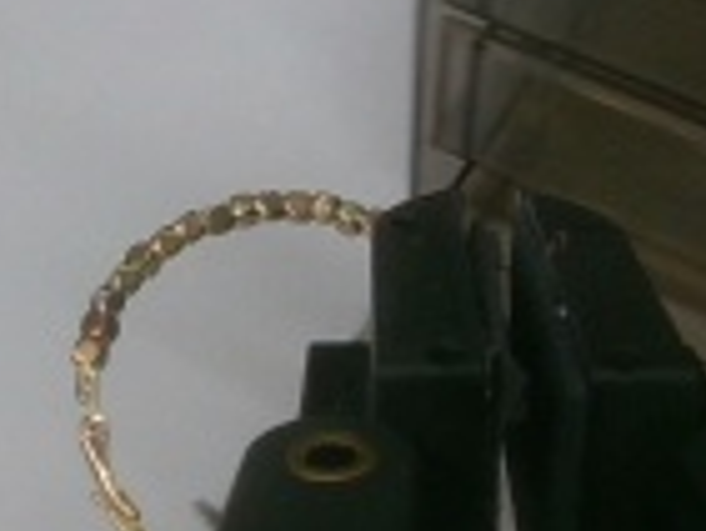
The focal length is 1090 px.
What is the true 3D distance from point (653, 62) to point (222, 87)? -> The distance is about 5 inches.
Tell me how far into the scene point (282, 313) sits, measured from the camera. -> The camera is 8 inches from point (282, 313).
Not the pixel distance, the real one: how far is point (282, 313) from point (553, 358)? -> approx 5 inches
